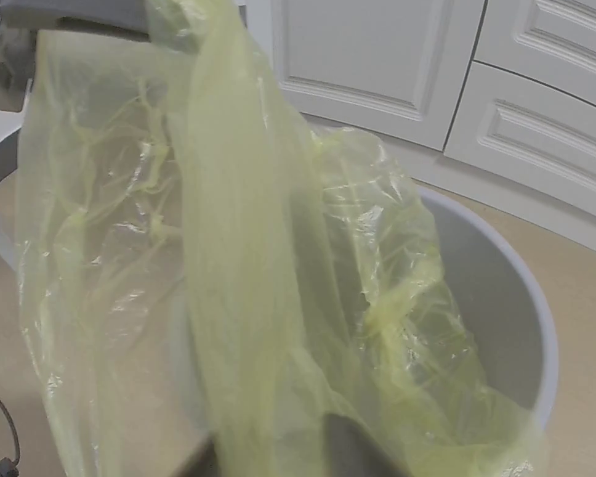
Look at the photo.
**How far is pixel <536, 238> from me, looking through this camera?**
53.7 cm

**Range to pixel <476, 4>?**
37.1 cm

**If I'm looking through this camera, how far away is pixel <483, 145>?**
51.1 cm

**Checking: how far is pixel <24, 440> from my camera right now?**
27.9 cm

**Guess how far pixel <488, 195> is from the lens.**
57.6 cm

